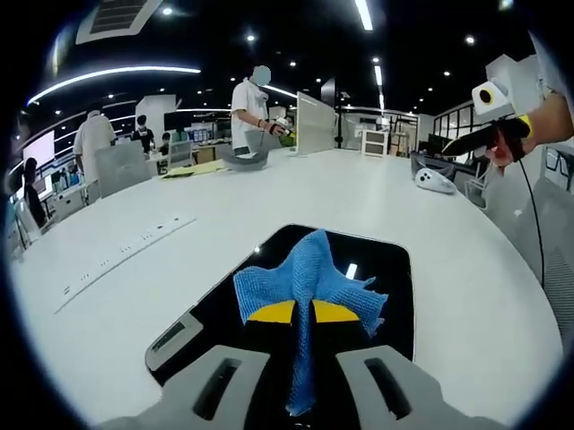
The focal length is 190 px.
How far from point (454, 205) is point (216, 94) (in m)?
6.668

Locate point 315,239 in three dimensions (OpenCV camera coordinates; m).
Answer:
(0.015, 0.016, 0.151)

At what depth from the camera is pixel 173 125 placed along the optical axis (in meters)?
2.828

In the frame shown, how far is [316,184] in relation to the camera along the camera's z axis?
456 millimetres

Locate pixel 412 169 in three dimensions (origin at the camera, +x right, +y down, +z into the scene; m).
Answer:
(0.400, -0.173, 0.556)

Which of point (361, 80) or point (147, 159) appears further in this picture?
point (361, 80)

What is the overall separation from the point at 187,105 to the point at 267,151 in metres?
6.412

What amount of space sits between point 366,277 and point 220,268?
0.140 meters

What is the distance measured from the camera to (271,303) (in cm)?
11.6

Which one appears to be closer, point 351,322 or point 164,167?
point 351,322

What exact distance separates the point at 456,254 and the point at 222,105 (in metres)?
6.609

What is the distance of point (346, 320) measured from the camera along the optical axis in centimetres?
8.1

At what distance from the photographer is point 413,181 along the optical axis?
1.784ft

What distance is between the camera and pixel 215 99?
15.868 feet

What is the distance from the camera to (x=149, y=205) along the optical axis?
1.122 feet

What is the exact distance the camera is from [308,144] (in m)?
1.079
